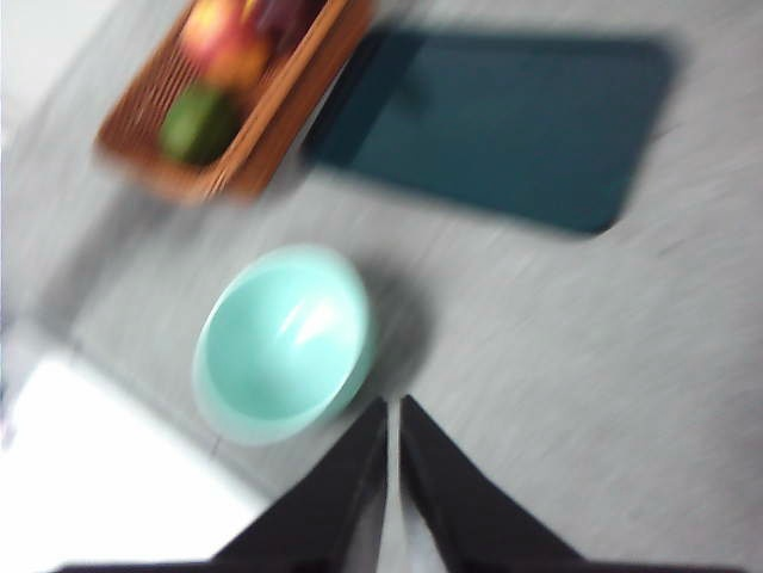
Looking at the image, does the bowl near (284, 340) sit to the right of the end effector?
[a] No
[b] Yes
[a] No

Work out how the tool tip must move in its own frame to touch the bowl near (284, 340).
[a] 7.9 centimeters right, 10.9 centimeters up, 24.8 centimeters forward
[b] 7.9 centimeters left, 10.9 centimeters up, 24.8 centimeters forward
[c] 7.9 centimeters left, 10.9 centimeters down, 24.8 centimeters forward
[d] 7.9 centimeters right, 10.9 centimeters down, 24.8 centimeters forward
[c] 7.9 centimeters left, 10.9 centimeters down, 24.8 centimeters forward

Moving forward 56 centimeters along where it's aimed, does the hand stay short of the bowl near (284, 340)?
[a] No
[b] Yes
[a] No

